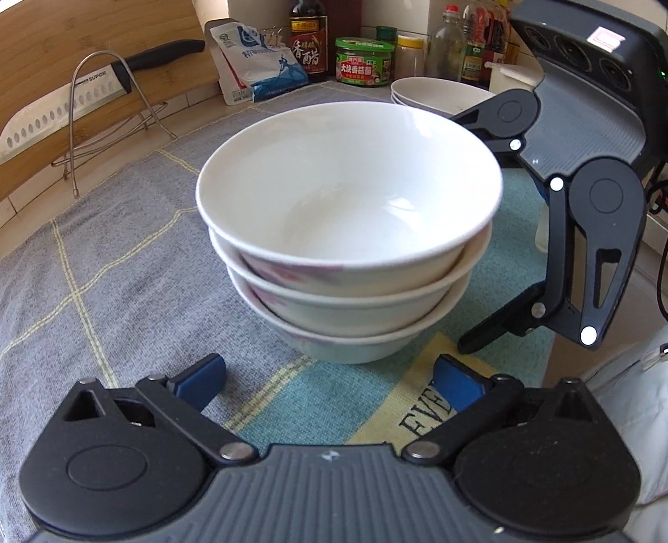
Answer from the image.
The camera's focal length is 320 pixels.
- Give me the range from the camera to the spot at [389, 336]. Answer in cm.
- ~10.2 cm
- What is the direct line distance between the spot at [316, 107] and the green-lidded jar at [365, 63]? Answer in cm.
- ~40.5 cm
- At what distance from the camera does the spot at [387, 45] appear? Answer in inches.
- ~17.7 in
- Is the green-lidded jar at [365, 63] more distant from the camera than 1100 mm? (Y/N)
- N
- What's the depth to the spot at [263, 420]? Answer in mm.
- ~130 mm
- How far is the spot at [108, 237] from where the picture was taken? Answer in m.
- ~0.217 m
